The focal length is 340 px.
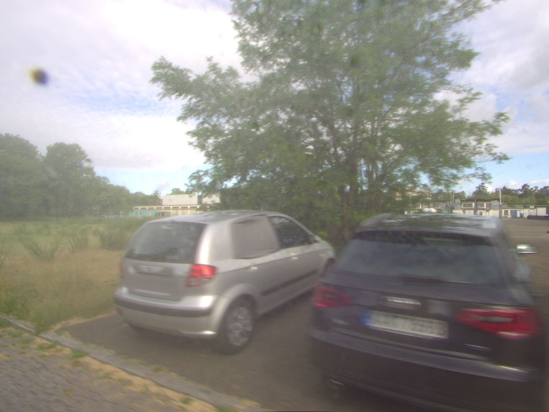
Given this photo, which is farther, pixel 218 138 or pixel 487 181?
pixel 487 181

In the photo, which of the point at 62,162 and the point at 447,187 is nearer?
the point at 447,187

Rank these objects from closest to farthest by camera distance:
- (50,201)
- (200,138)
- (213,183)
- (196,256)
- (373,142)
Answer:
(196,256), (200,138), (373,142), (213,183), (50,201)

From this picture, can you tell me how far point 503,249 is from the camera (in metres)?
2.31

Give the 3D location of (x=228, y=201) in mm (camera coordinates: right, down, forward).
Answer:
(-1144, -98, 8577)

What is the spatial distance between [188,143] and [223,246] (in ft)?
25.2

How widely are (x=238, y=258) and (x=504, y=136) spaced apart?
921 centimetres

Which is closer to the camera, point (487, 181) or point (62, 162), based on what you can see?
point (487, 181)

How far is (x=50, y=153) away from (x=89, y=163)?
4.94 meters

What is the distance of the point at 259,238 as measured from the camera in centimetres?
424

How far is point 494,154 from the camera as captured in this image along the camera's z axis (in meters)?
11.8

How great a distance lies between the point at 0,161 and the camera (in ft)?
188

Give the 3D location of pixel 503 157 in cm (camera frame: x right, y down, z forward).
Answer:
(842, -171, 1194)

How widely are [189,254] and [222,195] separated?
5468mm

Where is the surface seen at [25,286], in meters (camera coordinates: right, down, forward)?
(-4.25, 1.34, 6.02)

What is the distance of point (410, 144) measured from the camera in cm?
799

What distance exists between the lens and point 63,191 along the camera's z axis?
51.7m

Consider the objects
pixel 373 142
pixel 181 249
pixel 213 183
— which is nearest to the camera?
pixel 181 249

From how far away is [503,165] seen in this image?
12.2 m

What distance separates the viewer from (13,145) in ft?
232

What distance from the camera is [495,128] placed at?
28.6 feet

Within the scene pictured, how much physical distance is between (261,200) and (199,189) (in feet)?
7.51

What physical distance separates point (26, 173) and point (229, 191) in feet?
206
